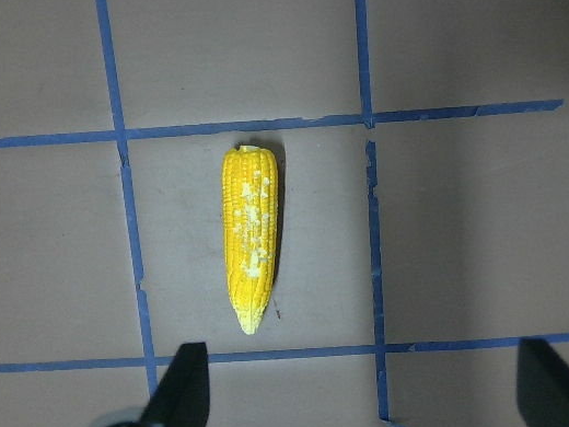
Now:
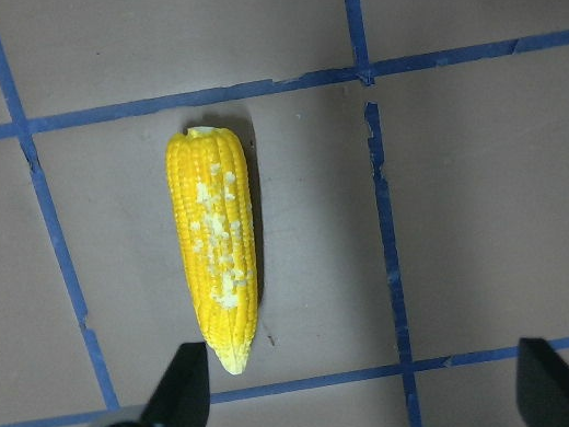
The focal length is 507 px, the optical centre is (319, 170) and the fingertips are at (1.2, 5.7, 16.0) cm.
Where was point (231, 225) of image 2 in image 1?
[262, 216]
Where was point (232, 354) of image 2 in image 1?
[249, 315]
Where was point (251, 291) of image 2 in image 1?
[269, 268]
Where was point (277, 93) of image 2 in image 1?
[304, 128]
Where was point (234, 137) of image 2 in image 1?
[272, 154]
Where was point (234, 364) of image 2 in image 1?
[249, 324]
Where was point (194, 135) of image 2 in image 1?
[244, 150]
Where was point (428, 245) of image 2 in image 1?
[404, 252]
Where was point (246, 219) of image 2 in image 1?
[273, 213]
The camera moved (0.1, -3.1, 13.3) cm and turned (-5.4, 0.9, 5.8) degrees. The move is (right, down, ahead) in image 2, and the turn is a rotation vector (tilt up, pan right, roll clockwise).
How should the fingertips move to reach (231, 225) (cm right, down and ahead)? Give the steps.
In image 1: (262, 216)
Lens distortion: small
Without the rotation = (262, 216) rotated by (5.4, -0.9, -5.8) degrees = (257, 174)
Shift in y = 174 - 225 = -51 px
Pixels from centre = 174 - 170 = 4 px
Depth = (focal length · move down - pixels from centre · move ahead) / shift = (507 · (-3.1) - 4 · 13.3) / (-51) = (-1571.7 - 53.2) / (-51) = -1624.9 / (-51) = 31.9 cm
Right of the camera = (x - centre x) · depth / focal length = (231 - 319) · 31.9 / 507 = -5.5 cm
Down from the camera = (y - centre y) · depth / focal length = (225 - 170) · 31.9 / 507 = 3.5 cm
Offset = (right, down, depth) - fingertips = (-5.5, 3.5, 31.9) - (1.2, 5.7, 16.0) = (-6.7, -2.2, 15.9) cm
Would closing now pinch that exact spot? no
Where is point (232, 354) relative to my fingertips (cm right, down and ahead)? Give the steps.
In image 1: (249, 315)
Lens distortion: small
Without the rotation = (249, 315) rotated by (5.4, -0.9, -5.8) degrees = (255, 271)
Shift in y = 271 - 354 = -83 px
Pixels from centre = 271 - 170 = 101 px
Depth = (focal length · move down - pixels from centre · move ahead) / shift = (507 · (-3.1) - 101 · 13.3) / (-83) = (-1571.7 - 1343.3) / (-83) = -2915 / (-83) = 35.1 cm
Right of the camera = (x - centre x) · depth / focal length = (232 - 319) · 35.1 / 507 = -6.0 cm
Down from the camera = (y - centre y) · depth / focal length = (354 - 170) · 35.1 / 507 = 12.7 cm
Offset = (right, down, depth) - fingertips = (-6.0, 12.7, 35.1) - (1.2, 5.7, 16.0) = (-7.2, 7.0, 19.1) cm
Would closing now pinch that exact spot? no
